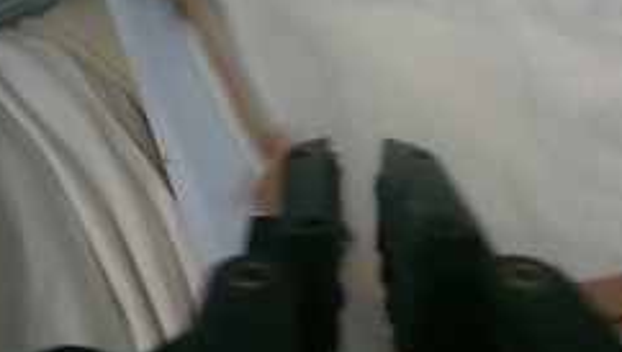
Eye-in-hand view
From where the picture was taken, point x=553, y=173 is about 0.168 m away.
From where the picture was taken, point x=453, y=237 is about 0.075 m away.
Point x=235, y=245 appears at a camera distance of 0.171 m.
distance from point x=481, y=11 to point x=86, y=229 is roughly 0.171 m
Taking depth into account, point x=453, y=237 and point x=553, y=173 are 0.108 m apart.
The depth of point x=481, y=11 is 0.201 m.
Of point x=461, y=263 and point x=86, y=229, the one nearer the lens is point x=461, y=263.
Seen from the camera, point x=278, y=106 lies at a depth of 0.190 m.
